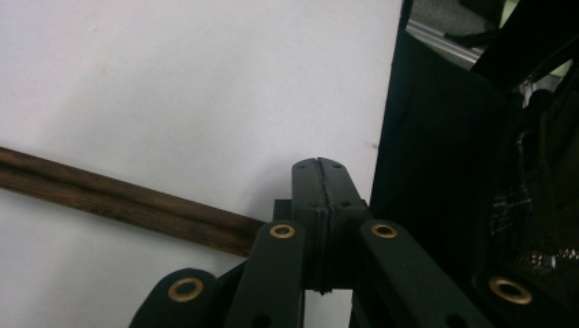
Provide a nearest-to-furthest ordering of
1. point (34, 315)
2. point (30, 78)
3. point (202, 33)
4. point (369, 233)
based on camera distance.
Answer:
point (369, 233) → point (34, 315) → point (30, 78) → point (202, 33)

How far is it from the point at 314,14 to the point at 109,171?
127 millimetres

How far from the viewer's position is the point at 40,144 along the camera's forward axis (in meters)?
0.104

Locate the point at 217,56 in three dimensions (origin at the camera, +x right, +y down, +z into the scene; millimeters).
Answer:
(-33, -49, 136)

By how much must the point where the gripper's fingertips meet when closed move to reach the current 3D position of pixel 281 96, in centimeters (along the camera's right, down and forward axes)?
(-1.3, -3.8, 2.2)

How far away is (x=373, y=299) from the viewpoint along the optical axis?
0.062m

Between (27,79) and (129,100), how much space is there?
36 mm

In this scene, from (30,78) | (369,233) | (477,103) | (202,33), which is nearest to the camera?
(369,233)

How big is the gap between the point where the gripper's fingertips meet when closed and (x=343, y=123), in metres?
0.038

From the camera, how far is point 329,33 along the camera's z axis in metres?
0.157

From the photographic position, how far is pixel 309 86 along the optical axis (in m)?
0.141

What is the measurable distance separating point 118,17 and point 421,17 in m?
1.073

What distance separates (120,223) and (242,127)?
0.057m

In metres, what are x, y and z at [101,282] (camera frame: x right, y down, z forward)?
(-0.059, 0.037, 0.093)

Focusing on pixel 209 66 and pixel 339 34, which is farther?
pixel 339 34

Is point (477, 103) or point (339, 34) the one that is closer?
point (339, 34)

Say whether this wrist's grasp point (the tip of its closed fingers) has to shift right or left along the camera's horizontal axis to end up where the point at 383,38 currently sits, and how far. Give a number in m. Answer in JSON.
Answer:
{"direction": "right", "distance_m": 0.043}

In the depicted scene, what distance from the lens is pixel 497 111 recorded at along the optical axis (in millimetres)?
233

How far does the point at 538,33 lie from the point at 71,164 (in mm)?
409

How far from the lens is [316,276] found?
74 mm

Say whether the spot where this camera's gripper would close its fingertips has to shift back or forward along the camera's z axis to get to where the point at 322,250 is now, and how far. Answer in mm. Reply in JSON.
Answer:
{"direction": "back", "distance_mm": 41}

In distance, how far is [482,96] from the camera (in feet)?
0.782

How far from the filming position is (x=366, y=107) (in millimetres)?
144

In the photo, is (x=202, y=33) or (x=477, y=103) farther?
(x=477, y=103)

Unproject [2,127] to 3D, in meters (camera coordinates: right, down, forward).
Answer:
(-0.101, -0.013, 0.103)

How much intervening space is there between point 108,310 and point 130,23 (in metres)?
0.116

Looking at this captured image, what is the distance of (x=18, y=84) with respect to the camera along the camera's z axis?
0.362 ft
